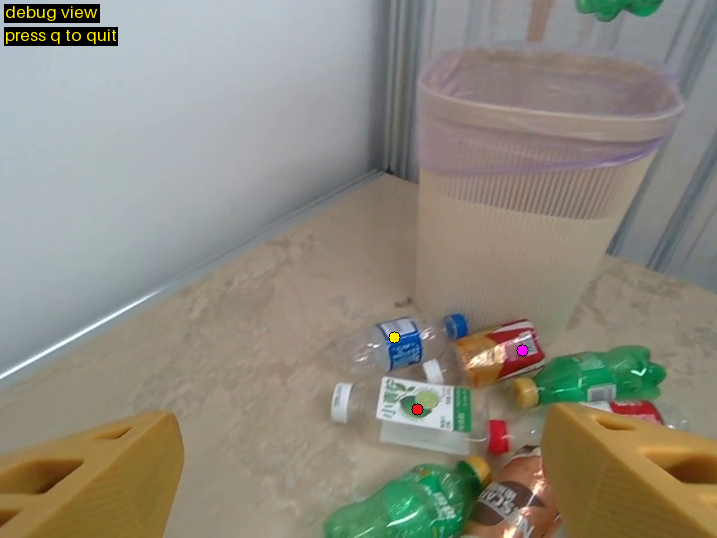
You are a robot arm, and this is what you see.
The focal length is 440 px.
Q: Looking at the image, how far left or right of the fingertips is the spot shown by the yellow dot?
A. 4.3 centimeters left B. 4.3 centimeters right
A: B. 4.3 centimeters right
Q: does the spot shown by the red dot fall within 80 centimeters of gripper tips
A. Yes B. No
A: A. Yes
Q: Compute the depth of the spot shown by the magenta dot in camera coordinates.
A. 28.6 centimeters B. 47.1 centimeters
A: B. 47.1 centimeters
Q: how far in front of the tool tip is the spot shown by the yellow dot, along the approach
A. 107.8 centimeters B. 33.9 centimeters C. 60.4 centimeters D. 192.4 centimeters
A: B. 33.9 centimeters
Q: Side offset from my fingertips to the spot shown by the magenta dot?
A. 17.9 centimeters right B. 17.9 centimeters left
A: A. 17.9 centimeters right
